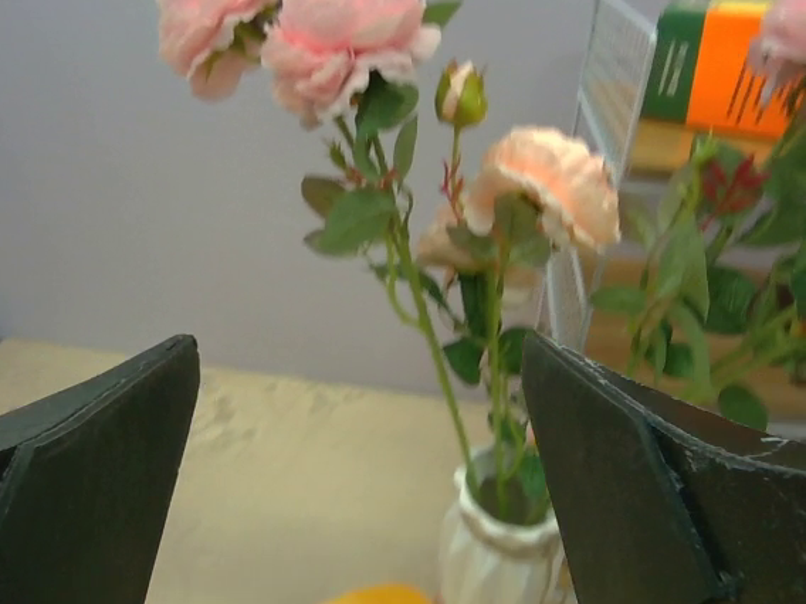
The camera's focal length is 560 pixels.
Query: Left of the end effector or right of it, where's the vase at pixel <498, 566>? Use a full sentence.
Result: The vase at pixel <498, 566> is positioned to the gripper's right.
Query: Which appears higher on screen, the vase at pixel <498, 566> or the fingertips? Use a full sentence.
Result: The fingertips are higher in the picture.
